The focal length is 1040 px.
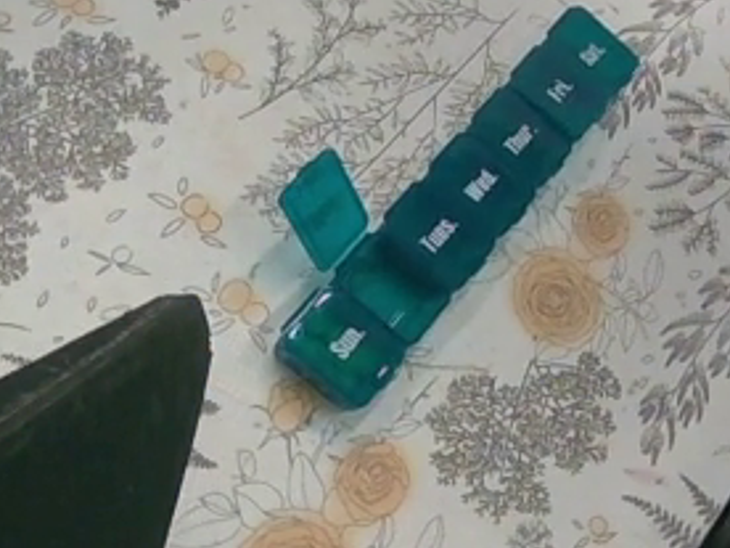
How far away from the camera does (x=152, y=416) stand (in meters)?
0.14

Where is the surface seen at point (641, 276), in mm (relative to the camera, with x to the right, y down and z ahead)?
(117, 1, 431)

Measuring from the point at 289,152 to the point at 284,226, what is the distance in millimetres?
31

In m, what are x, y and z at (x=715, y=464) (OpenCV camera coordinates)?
(0.143, 0.078, 0.414)

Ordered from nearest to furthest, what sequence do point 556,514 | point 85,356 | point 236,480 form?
point 85,356 < point 236,480 < point 556,514

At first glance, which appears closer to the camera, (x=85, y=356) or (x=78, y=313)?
(x=85, y=356)

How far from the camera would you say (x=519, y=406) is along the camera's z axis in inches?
15.79

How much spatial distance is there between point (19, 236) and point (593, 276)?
21.8cm

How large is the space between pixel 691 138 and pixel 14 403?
1.327ft

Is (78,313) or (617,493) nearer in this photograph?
(78,313)

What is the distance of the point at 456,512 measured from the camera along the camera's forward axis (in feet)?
1.26

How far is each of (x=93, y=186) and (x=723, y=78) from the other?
289 millimetres

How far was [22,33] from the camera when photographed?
0.40m

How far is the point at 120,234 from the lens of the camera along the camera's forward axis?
15.07 inches

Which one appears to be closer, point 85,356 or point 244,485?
point 85,356

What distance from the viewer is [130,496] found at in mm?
130

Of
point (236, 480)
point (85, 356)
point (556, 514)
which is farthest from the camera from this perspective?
point (556, 514)

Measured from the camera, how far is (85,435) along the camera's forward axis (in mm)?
118

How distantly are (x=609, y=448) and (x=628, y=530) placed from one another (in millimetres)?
32

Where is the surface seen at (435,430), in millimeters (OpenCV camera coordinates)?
(27, 57, 390)

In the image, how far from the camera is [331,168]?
1.182 ft

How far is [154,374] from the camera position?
137 millimetres

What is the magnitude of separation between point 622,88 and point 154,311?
36.0cm
